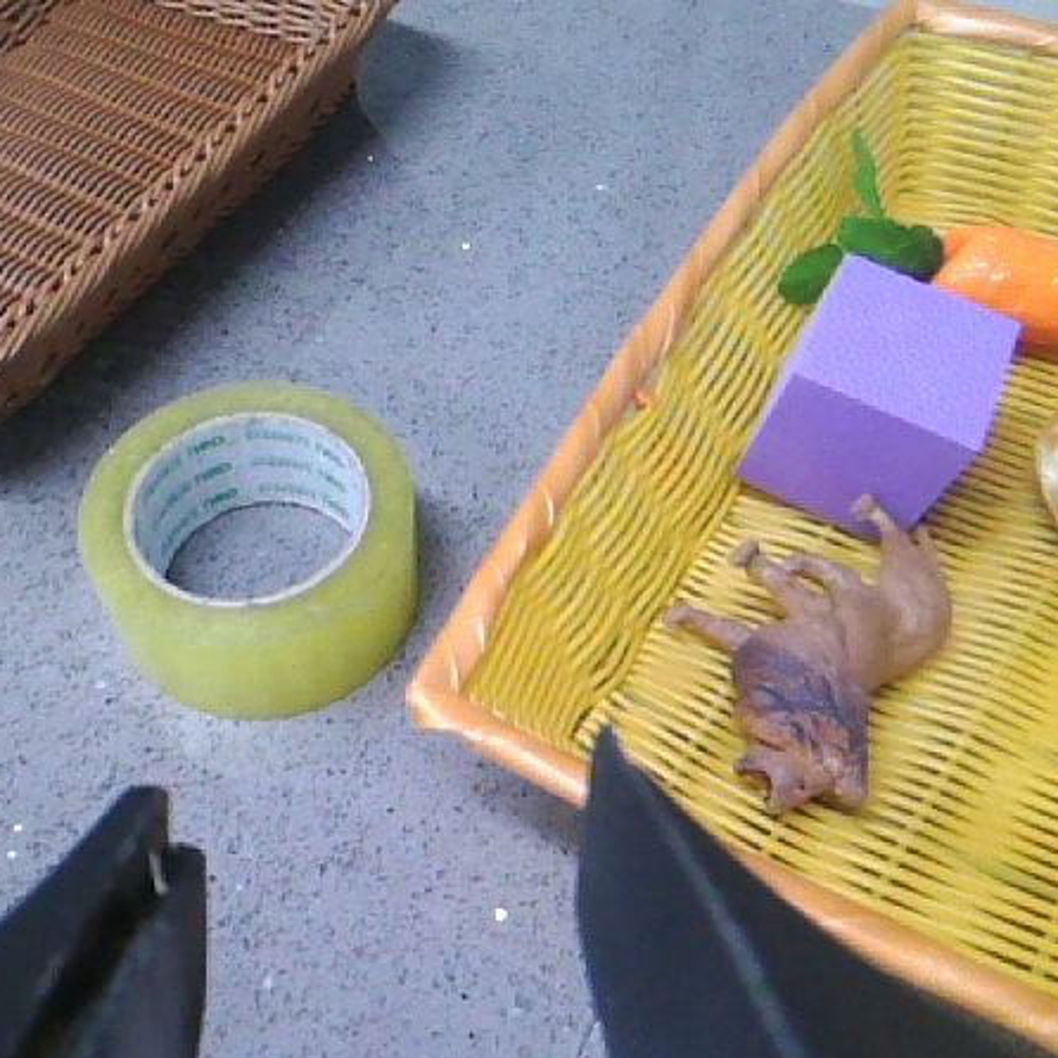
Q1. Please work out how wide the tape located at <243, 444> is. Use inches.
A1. 4.2

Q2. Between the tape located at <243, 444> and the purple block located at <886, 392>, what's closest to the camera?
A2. purple block

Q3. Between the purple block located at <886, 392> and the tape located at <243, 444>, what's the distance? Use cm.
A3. 21.3

